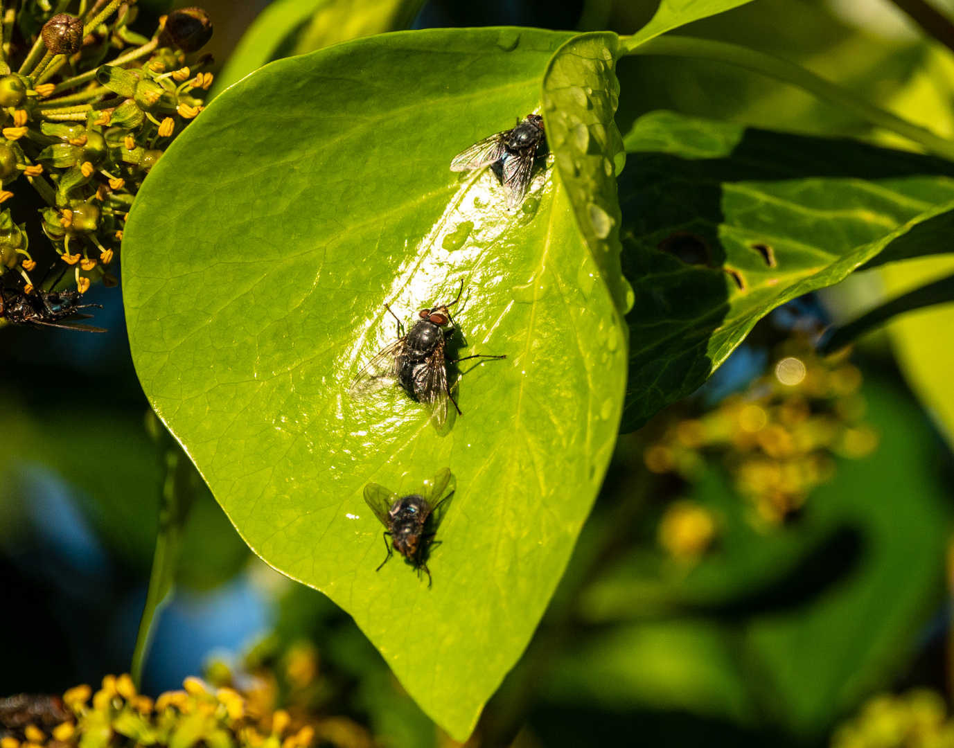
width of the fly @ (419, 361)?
1.0 centimetres
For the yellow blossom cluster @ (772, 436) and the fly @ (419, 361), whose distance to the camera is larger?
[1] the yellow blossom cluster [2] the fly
1
